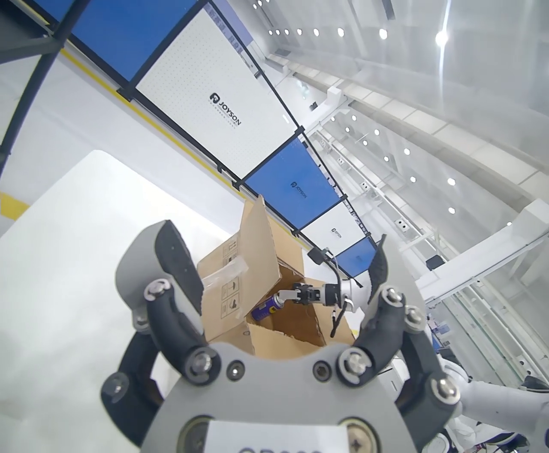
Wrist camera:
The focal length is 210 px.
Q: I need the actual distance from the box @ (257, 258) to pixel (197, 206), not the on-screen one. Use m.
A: 1.542 metres
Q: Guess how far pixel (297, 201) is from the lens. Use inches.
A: 128.4 inches
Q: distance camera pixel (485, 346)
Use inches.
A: 262.9 inches
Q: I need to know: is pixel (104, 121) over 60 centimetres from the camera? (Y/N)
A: Y
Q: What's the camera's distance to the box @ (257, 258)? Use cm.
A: 37.7 centimetres
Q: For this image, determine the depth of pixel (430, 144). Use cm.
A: 785.1 centimetres
